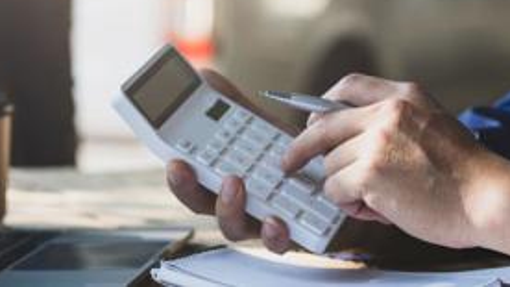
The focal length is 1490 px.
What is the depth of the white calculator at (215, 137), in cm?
124.0
